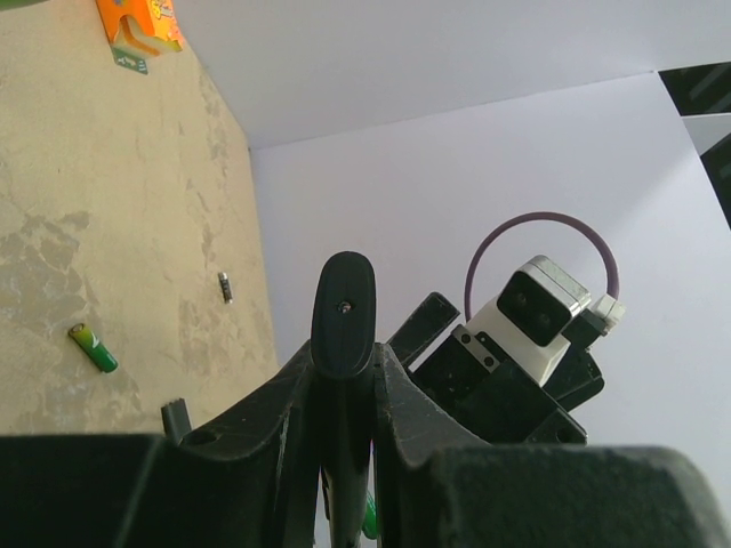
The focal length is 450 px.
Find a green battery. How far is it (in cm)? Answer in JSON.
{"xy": [85, 337], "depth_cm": 29.3}
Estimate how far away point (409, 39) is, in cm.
73.3
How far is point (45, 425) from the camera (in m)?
0.255
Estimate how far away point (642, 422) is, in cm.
79.3
